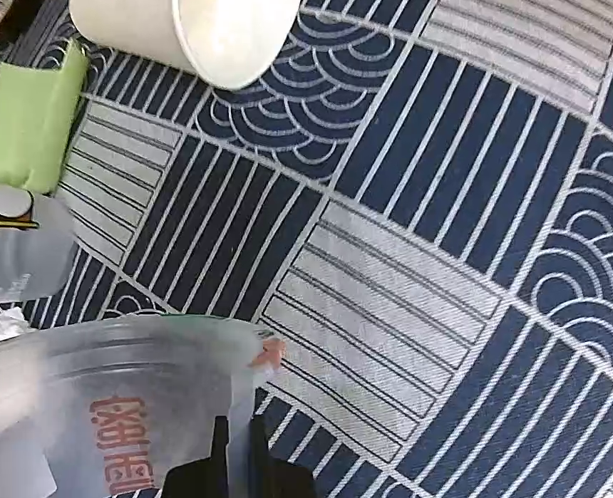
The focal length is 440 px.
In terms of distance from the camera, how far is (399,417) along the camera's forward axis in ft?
0.47

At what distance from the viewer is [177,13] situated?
12.8 cm

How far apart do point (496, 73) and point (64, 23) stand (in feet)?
0.86

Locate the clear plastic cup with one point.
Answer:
(98, 413)

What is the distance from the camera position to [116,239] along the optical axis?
19.8 cm

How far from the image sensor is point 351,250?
15.8 cm

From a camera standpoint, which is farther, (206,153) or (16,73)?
(16,73)

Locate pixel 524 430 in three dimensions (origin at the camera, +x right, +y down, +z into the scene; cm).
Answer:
(7.8, 5.8, 12.9)

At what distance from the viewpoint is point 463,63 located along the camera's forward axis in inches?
5.96

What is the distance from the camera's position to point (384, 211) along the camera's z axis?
0.512 ft

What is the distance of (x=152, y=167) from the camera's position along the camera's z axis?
19.5 centimetres

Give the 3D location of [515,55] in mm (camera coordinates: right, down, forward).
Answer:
(83, -77, 144)

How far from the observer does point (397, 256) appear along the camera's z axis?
0.15 m

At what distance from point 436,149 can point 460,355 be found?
0.238ft

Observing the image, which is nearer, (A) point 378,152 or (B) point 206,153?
(A) point 378,152

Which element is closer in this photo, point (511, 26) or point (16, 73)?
point (511, 26)

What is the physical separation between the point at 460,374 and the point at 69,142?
22.8 cm

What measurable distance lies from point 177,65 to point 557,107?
14.5cm
